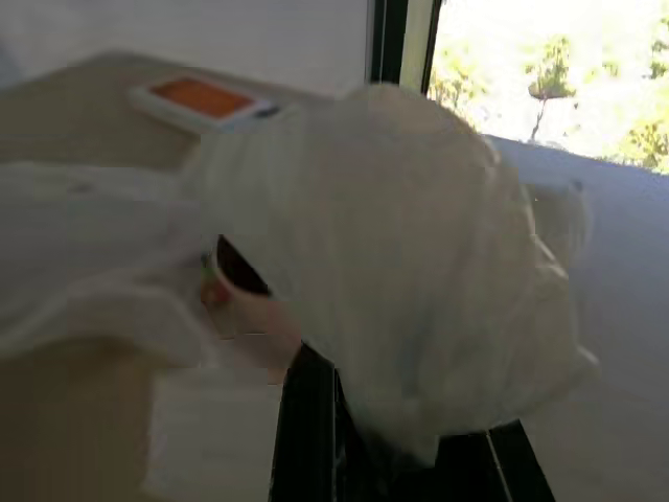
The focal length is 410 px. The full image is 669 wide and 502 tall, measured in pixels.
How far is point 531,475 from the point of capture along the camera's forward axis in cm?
5.8

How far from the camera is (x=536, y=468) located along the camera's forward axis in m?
0.058

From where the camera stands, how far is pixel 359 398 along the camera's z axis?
66 millimetres

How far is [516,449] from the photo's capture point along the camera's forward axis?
0.060 m

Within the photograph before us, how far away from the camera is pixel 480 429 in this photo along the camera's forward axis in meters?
0.063

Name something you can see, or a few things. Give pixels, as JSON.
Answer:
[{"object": "bag", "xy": [418, 240]}]

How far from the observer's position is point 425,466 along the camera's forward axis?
0.063 meters
